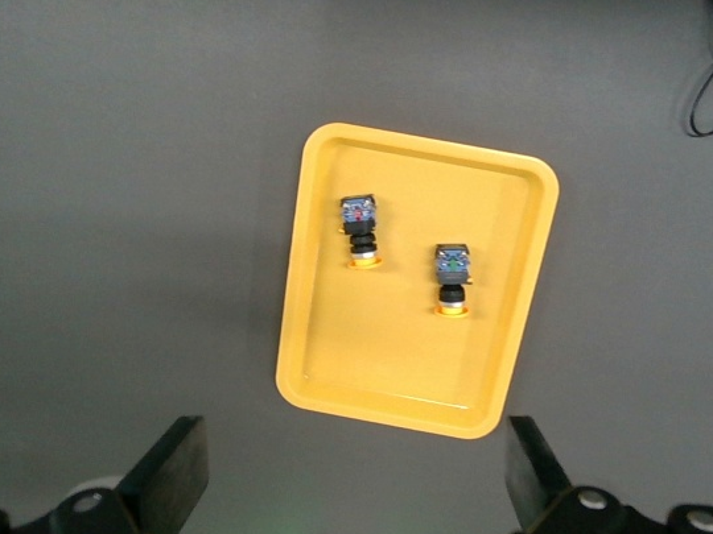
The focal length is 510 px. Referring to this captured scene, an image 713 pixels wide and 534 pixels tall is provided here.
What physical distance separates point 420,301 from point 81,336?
1.402ft

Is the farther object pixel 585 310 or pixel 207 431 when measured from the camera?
pixel 207 431

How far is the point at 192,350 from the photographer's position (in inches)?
25.29

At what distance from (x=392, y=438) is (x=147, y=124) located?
47.1 centimetres

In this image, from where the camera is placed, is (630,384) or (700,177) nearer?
(700,177)

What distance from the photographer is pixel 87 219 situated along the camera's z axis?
2.004 feet

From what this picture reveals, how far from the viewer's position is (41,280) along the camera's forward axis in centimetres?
64.1

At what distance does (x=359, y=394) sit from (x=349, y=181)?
0.26 metres

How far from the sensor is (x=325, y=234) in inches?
22.79

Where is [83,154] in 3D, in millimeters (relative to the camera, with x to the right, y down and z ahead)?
(-310, -128, 590)

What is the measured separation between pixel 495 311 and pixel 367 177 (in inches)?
8.31

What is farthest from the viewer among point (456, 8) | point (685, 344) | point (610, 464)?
point (610, 464)

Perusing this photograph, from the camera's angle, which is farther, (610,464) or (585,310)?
(610,464)

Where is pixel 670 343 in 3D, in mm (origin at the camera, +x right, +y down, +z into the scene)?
(359, 88, 567)

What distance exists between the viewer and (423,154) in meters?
0.54

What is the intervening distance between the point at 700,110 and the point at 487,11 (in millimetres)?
239

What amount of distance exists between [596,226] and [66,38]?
60.7 centimetres

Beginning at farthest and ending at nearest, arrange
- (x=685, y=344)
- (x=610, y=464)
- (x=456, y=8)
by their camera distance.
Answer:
(x=610, y=464)
(x=685, y=344)
(x=456, y=8)

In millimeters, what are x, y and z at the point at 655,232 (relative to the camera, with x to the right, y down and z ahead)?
(324, -37, 535)

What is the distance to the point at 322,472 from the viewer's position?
670 millimetres

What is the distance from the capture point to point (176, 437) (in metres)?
0.14

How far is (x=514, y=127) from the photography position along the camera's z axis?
0.52 m

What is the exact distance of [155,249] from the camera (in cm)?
61.1
